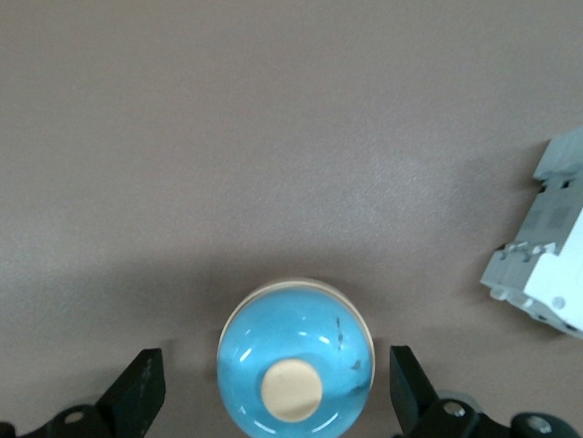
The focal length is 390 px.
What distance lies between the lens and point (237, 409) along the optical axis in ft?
0.436

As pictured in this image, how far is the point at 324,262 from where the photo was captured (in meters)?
0.166

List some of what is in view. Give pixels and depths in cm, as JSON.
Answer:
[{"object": "blue bell", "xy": [296, 365], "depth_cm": 12.9}]

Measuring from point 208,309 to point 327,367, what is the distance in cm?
6.2

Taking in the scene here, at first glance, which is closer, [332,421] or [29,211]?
[332,421]

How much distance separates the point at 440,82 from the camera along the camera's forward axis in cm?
16.8

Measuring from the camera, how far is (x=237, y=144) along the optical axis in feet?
0.560

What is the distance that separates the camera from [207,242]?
0.169 m

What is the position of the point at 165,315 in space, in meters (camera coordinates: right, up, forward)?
(-0.054, -0.041, 0.168)

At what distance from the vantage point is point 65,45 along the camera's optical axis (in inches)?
6.95

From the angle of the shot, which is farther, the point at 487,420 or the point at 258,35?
the point at 258,35

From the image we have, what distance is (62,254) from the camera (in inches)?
6.73

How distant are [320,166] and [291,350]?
79 millimetres

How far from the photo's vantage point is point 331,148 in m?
0.169

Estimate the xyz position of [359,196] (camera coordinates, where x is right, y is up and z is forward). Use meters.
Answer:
(0.030, 0.010, 0.167)

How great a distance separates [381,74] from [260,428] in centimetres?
15.0

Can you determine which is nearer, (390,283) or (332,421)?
(332,421)

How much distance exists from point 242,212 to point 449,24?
126 millimetres
